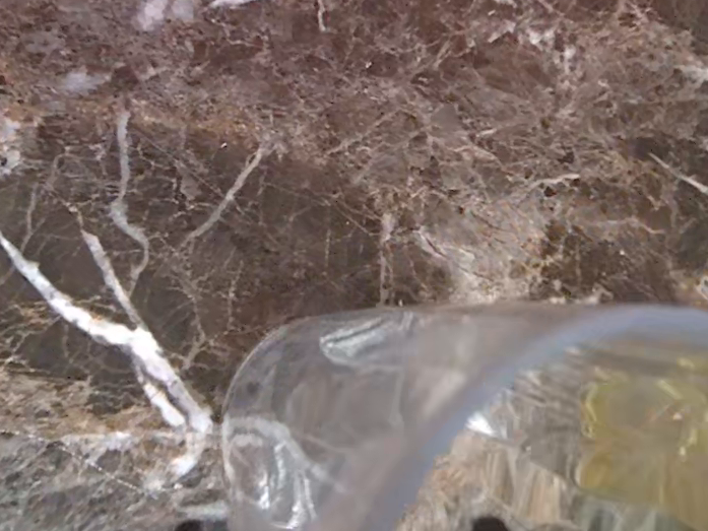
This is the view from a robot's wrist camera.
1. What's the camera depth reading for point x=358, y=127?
8.7 in.
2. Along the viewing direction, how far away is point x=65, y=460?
7.5 in.
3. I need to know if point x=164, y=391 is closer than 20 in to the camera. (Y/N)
Y.
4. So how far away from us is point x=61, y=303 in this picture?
7.5 in.
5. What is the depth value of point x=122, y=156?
7.7 in.
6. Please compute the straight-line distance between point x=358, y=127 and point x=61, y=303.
4.0 in.
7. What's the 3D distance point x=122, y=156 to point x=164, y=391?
2.5 in.
